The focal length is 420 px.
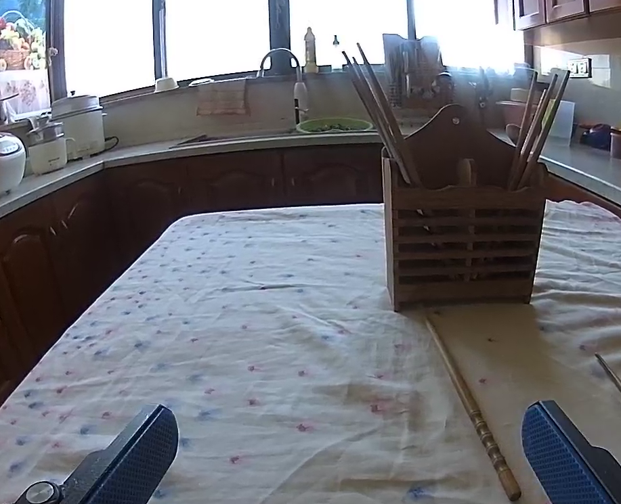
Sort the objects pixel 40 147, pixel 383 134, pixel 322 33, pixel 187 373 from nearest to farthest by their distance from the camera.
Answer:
pixel 187 373 → pixel 383 134 → pixel 40 147 → pixel 322 33

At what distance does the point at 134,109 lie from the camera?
191.9cm

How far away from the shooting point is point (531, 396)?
0.25 metres

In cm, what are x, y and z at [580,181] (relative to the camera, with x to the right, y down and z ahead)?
(55.7, -15.9, 73.7)

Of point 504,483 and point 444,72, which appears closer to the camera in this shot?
point 504,483

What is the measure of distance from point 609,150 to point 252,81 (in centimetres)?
152.5

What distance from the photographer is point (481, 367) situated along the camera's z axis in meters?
0.28

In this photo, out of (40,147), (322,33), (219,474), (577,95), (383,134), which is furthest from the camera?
(322,33)

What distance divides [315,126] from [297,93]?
0.22 metres

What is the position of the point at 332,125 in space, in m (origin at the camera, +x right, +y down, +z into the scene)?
(0.083, -0.507, 1.623)

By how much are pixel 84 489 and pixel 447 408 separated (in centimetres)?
23.4

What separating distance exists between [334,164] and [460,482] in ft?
4.27

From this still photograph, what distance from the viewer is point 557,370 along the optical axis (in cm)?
26.6

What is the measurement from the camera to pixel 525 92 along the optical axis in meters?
1.59

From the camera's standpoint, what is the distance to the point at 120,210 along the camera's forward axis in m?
1.51

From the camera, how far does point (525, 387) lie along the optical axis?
0.26m

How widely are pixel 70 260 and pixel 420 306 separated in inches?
49.52

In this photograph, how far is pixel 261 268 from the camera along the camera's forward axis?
0.49 m

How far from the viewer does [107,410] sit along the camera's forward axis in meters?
0.26

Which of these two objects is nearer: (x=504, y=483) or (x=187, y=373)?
(x=504, y=483)

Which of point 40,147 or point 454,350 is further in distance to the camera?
point 40,147

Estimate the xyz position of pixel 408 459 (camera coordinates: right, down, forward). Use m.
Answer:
(0.054, 0.117, 0.211)

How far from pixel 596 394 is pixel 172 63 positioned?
2.30 m
